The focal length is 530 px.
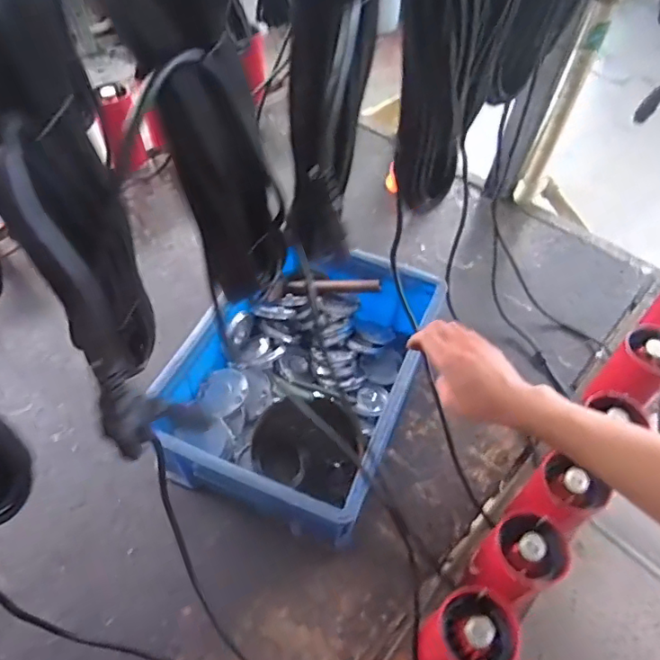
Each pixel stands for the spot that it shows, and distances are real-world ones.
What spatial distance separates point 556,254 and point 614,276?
0.381 ft

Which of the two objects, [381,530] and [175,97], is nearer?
[175,97]

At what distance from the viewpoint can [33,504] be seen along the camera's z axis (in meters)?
0.712

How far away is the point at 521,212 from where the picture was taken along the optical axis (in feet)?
3.775

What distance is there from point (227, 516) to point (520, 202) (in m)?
0.860

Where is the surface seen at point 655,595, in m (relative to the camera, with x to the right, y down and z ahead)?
(0.881, 0.719, 1.425)

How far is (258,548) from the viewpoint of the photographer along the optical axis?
2.253 ft

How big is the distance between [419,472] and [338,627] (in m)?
0.246

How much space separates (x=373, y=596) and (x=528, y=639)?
1.007 metres

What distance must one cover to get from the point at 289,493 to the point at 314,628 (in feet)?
0.635

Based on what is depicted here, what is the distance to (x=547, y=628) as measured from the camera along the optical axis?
1459 millimetres

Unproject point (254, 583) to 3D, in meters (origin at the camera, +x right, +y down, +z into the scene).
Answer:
(-0.096, 0.325, 0.669)

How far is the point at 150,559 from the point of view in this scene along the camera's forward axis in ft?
2.258

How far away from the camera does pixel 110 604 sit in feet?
2.134

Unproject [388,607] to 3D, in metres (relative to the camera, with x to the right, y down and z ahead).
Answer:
(0.075, 0.354, 0.666)

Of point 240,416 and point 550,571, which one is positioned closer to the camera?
point 550,571

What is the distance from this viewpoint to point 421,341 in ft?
2.037

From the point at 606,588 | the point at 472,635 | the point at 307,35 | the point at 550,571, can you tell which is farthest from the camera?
the point at 606,588

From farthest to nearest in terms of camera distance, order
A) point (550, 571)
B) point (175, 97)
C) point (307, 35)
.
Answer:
point (550, 571)
point (307, 35)
point (175, 97)

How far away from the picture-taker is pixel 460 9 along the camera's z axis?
423 mm

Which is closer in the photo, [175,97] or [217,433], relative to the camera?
[175,97]

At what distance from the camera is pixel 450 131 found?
1.688ft

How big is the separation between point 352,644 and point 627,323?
767mm
